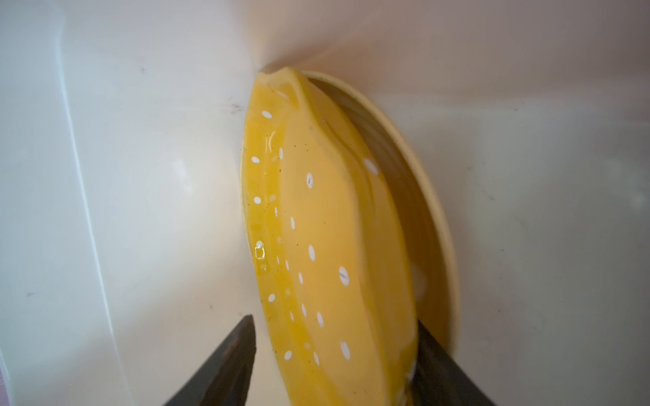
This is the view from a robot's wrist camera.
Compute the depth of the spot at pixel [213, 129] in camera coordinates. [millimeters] 180 mm
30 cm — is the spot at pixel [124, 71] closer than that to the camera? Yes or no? Yes
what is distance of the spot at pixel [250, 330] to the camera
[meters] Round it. 0.09 m
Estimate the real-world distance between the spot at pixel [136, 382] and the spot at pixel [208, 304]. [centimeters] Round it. 6 cm
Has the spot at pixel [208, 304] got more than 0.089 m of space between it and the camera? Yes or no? Yes
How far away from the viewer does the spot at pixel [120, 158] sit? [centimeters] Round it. 15 cm
